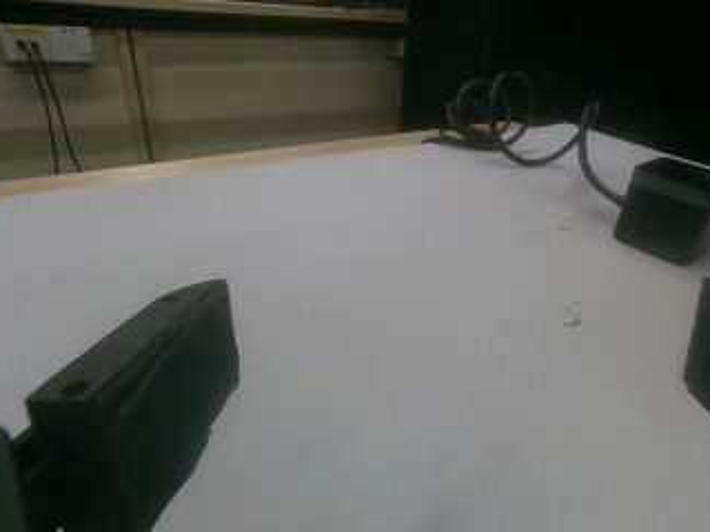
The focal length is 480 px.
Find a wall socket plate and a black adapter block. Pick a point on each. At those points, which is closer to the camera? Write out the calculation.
Wall socket plate: at (49, 43), depth: about 110.7 cm
Black adapter block: at (673, 207), depth: about 32.8 cm
Comparison: 32.8 < 110.7
Answer: black adapter block
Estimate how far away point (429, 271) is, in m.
0.30
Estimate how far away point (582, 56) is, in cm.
92.3
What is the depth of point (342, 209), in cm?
36.6
